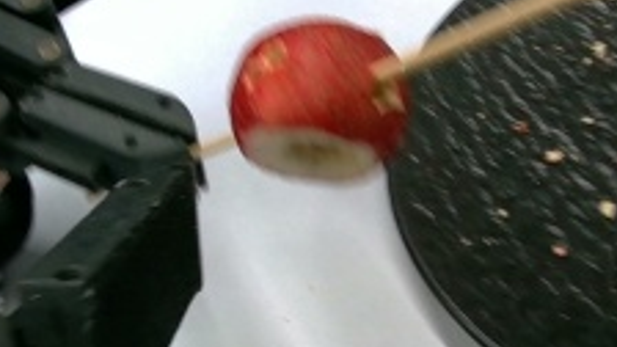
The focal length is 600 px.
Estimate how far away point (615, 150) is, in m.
0.18
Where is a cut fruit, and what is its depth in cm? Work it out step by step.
Location: (318, 117)
Opposite edges: (308, 178), (331, 17)
Apparent size = √((331 - 308)² + (178 - 17)²) = 163 px
True size ≈ 3.3 cm
Distance = focal length × true size / apparent size = 600 × 3.3 / 163 = 12.1 cm
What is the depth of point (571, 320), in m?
0.14
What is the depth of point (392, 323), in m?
0.18
